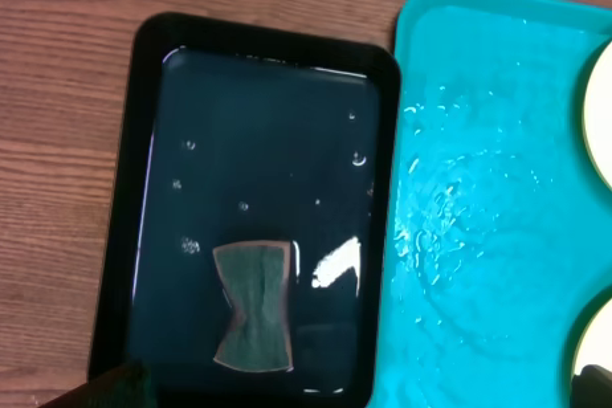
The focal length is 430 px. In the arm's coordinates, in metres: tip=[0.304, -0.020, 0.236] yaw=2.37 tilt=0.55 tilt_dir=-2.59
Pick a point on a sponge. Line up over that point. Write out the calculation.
Sponge: pixel (253, 307)
Where the gripper would land: (315, 299)
Gap right in the picture ≈ -0.045 m
Gap up in the picture ≈ -0.004 m
Picture right, in the arm's axes = (cos(yaw), sin(yaw)) = (cos(2.37), sin(2.37)) = (-0.717, 0.697)
Picture up, in the arm's axes = (-sin(yaw), cos(yaw)) = (-0.697, -0.717)
Move = gap right × picture right + gap up × picture up = -0.045 × (-0.717, 0.697) + (-0.004) × (-0.697, -0.717) = (0.035, -0.028) m
New position = tip + move = (0.304, -0.020) + (0.035, -0.028) = (0.339, -0.048) m
Distance to move = √(0.035² + (-0.028)²) = 0.045 m
Lined up before the move (within 0.02 m)? 0.045 ≥ 0.02, so no
